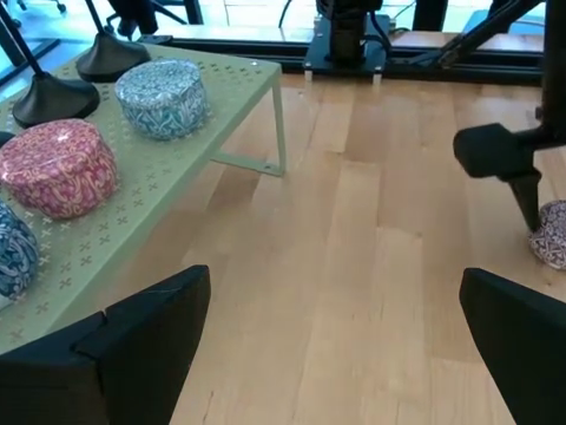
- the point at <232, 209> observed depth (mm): 431
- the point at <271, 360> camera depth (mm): 313
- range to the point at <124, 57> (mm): 369
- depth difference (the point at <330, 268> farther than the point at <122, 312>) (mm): 294
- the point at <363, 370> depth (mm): 301
